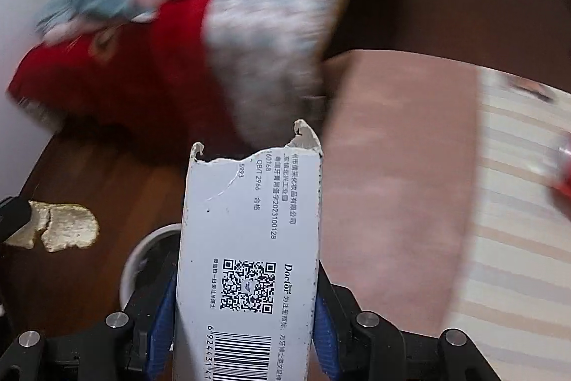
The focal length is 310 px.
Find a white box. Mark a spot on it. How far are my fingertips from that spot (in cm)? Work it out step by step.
Where the fingertips would meet: pixel (243, 266), depth ≈ 12.9 cm
White box: pixel (247, 267), depth ≈ 9.3 cm
Forward = object depth - fingertip depth = 9.3 - 12.9 = -3.6 cm
Right of the fingertips ≈ 0.1 cm
Down from the fingertips ≈ -1.0 cm
Total distance = sqrt(forward^2 + right^2 + down^2) = sqrt((-3.6)^2 + 0.1^2 + (-1.0)^2) = 3.7 cm
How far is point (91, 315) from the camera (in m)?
0.914
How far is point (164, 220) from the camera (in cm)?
98.4
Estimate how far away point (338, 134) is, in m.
0.365
